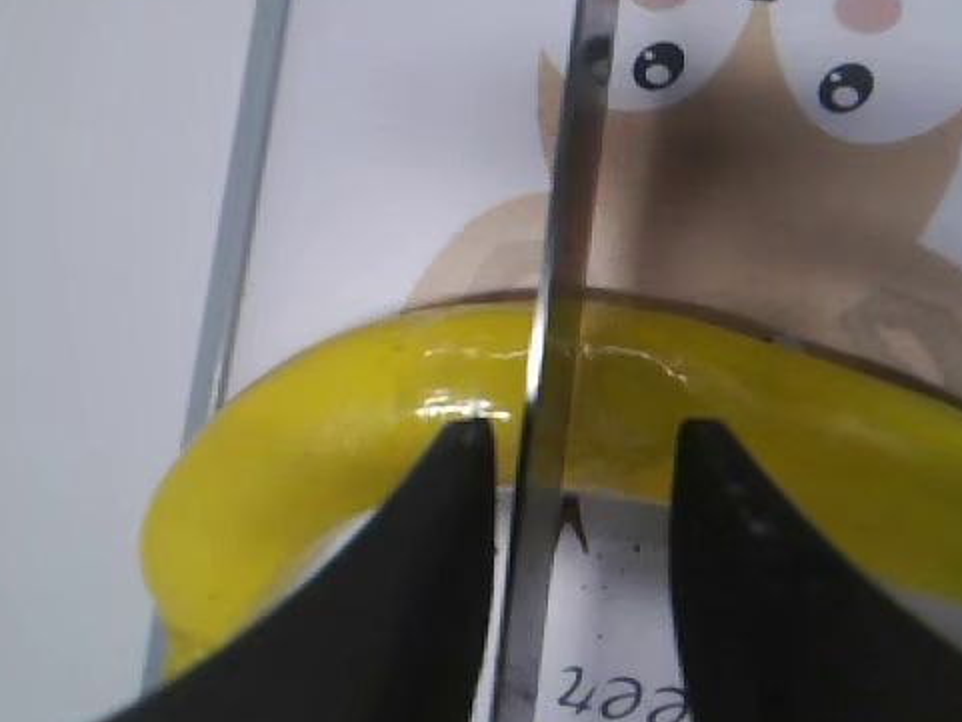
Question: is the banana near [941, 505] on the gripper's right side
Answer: Yep.

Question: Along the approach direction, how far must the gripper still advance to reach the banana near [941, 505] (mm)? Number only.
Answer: 34

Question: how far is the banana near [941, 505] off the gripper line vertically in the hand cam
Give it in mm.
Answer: down 24

